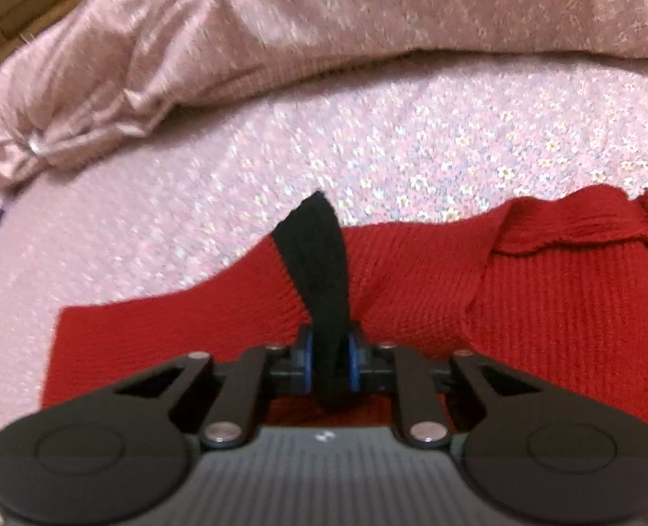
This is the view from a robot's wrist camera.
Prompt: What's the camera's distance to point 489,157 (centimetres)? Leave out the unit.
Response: 22.4

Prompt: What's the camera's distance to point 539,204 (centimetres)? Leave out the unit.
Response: 18.3

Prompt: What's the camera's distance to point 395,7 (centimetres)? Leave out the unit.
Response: 24.9

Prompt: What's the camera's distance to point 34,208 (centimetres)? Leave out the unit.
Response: 46.5

